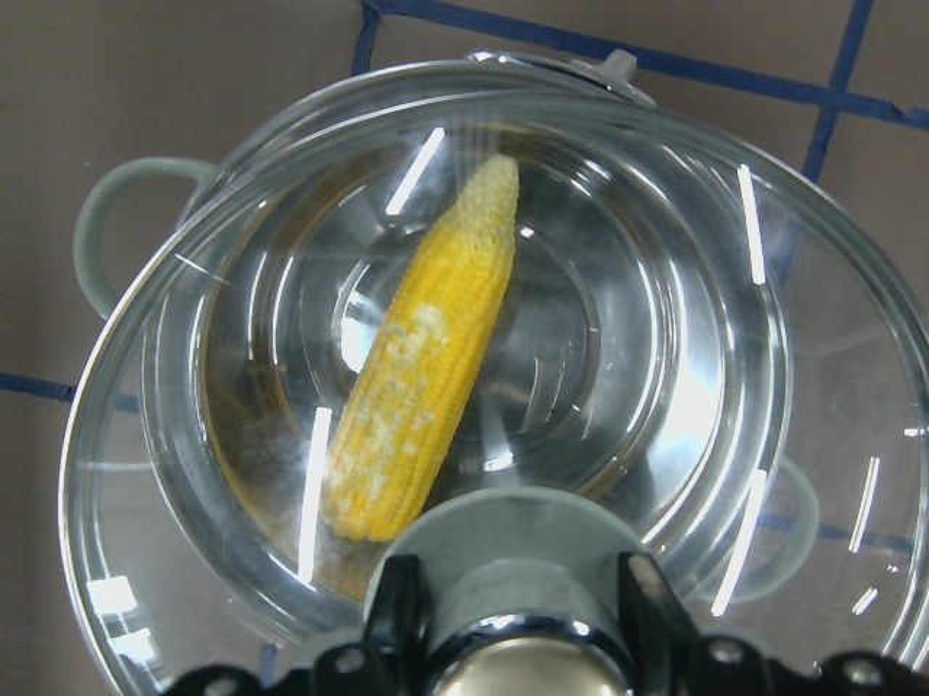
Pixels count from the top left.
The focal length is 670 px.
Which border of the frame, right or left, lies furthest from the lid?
left
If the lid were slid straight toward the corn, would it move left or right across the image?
left
